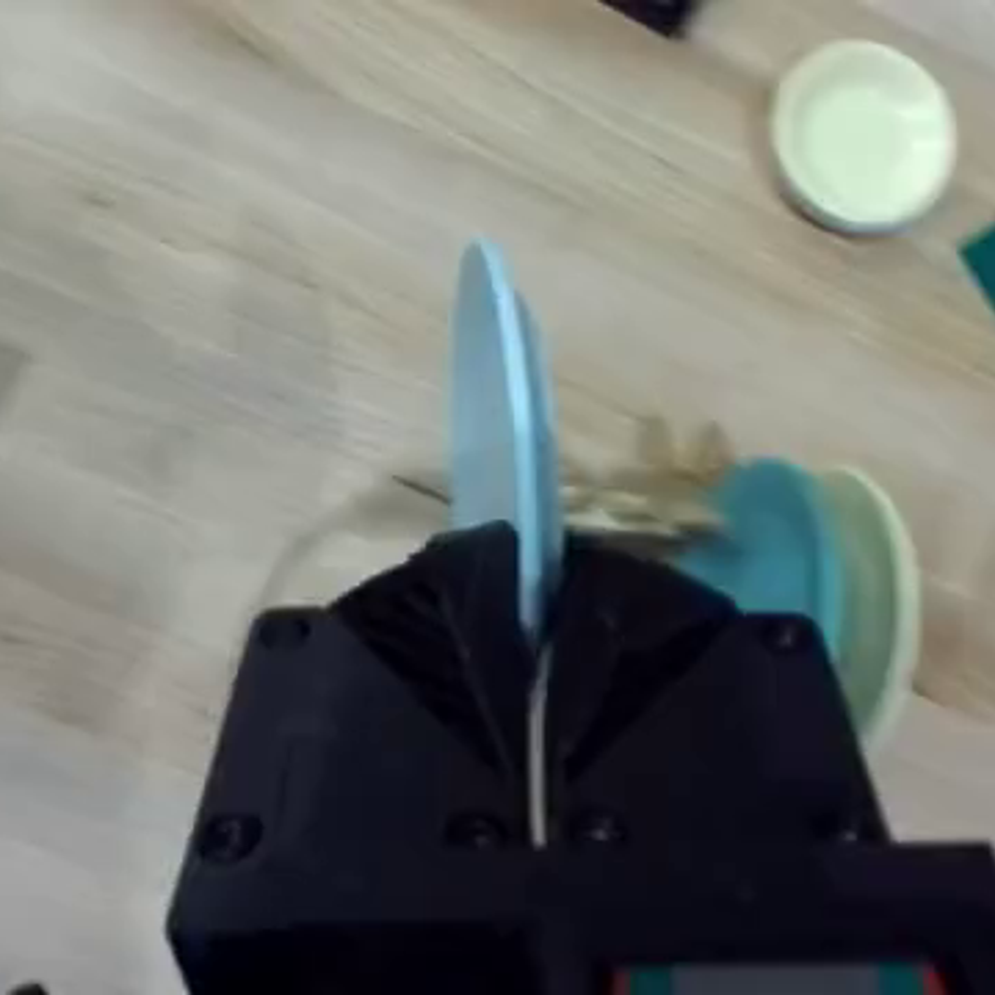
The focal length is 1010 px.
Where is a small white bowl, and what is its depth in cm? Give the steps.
Position in the image: (866, 128)
Opposite edges: (769, 138), (957, 138)
Size in the image = 957 - 769 = 188 px
Physical size ≈ 8.2 cm
Distance from the camera = focal length × physical size / size in the image = 1010 × 8.2 / 188 = 44.1 cm
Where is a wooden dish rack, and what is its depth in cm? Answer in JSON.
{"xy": [639, 498], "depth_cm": 41.4}
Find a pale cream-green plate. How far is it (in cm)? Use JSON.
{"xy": [894, 592], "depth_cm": 31.5}
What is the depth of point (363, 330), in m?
0.414
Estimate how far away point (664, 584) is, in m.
0.165
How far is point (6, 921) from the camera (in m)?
0.381
